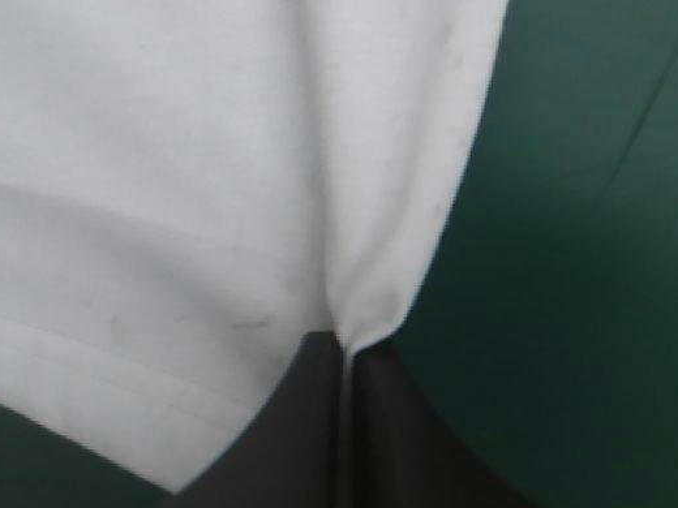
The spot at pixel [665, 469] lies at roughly 6.2 inches from the camera.
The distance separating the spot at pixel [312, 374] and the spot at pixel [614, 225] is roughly 3.2 inches.
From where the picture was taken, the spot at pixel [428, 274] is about 6.0 inches away.
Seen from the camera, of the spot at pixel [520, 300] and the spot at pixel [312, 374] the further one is the spot at pixel [520, 300].
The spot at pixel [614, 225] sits 5.6 inches from the camera.
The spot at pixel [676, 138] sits 5.3 inches from the camera.
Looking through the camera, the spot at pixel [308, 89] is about 5.5 inches away.
